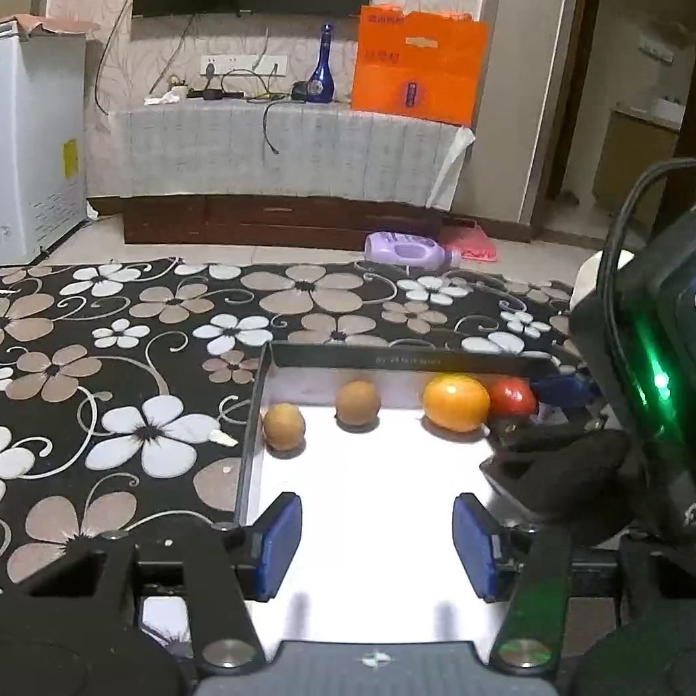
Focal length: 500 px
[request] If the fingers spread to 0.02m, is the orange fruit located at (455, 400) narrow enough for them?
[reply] no
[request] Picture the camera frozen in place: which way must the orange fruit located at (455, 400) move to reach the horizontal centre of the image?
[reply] left
